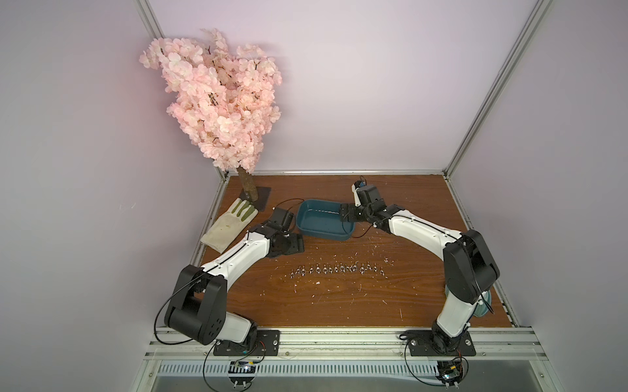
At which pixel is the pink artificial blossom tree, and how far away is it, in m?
(227, 104), 0.730 m
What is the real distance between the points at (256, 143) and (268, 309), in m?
0.577
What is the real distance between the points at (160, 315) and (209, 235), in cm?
61.6
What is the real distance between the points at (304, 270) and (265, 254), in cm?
32.0
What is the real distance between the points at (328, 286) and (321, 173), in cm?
61.5
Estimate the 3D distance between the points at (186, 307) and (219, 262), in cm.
9.5
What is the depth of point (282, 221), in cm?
71.5
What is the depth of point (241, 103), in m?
0.763
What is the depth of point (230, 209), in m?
1.092
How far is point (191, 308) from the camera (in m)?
0.445
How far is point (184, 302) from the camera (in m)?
0.440
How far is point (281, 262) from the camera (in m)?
0.929
